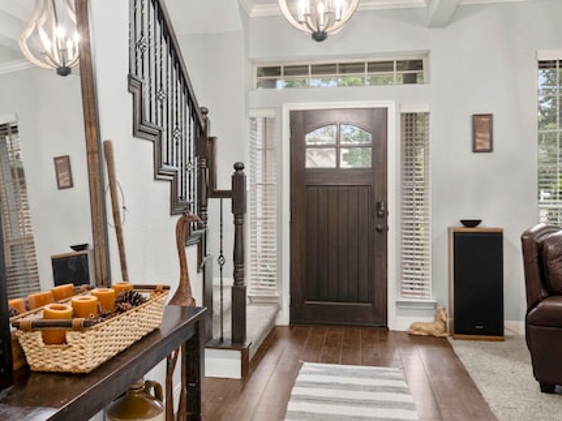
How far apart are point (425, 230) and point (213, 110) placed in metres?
2.26

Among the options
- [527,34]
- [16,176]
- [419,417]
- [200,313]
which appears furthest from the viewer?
[527,34]

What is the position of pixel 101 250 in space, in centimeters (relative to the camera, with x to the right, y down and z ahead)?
(-65, 15, 184)

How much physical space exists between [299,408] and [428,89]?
10.3 ft

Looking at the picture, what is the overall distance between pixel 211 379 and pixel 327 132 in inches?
99.6

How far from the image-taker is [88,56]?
70.4 inches

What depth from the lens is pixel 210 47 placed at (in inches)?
189

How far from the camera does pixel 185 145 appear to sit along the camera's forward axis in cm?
303

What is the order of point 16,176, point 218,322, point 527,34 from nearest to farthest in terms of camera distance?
1. point 16,176
2. point 218,322
3. point 527,34

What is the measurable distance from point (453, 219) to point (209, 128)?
92.7 inches

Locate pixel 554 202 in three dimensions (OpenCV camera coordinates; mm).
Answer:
(2413, -72, 4655)

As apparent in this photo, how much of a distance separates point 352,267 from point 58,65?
362 cm

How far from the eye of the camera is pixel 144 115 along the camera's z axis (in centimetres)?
232

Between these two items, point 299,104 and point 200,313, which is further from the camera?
point 299,104

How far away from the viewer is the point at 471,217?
4.68 m

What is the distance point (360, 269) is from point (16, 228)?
3.80 metres

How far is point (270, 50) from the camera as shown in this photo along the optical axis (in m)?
4.95

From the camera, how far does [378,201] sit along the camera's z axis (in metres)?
4.76

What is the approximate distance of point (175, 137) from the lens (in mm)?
2821

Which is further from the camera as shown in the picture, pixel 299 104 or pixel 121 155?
pixel 299 104

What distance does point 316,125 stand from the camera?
190 inches

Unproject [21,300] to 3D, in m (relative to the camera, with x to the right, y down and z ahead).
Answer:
(-0.70, 0.24, 1.36)

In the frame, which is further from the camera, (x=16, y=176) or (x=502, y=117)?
(x=502, y=117)
